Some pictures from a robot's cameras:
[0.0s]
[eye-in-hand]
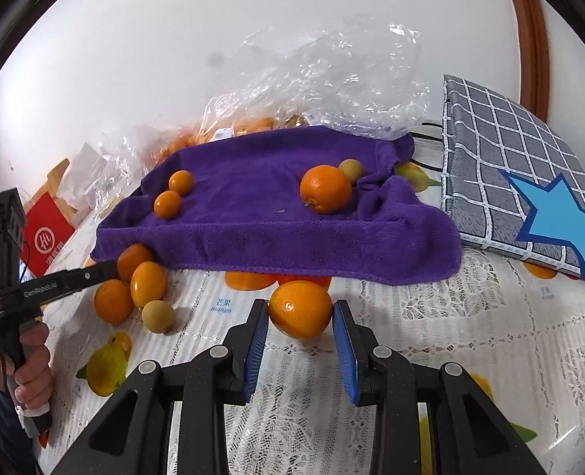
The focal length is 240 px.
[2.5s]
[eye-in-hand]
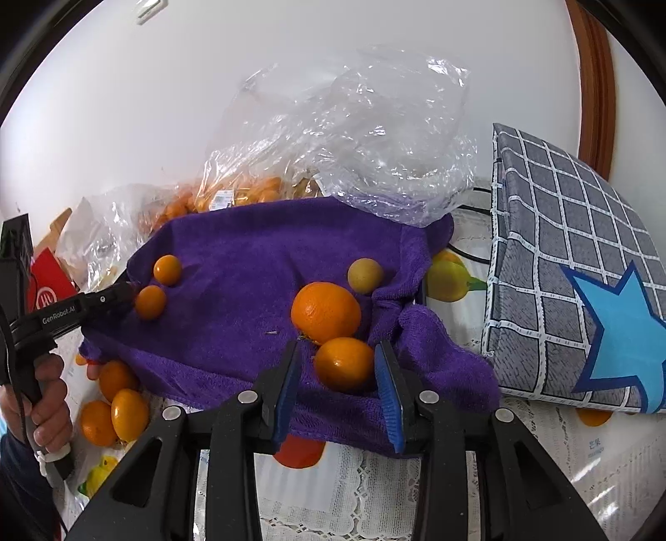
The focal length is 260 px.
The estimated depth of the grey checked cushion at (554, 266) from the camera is 15.7 centimeters.
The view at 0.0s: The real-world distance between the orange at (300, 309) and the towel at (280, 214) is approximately 12.3 centimeters.
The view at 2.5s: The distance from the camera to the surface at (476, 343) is 15.3 centimeters.
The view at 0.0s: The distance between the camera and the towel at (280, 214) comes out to 22.2 centimeters.
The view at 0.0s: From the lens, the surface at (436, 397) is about 5.7 centimeters away.
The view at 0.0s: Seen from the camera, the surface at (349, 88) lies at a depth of 29.2 centimeters.
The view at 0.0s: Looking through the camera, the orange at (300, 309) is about 11.3 centimeters away.
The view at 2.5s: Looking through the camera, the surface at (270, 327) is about 18.5 centimeters away.
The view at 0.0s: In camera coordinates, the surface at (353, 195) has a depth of 21.5 centimeters.
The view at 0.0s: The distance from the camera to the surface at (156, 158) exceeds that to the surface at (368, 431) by 32.4 centimeters.
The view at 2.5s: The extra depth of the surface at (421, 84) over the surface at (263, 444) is 10.1 centimeters.
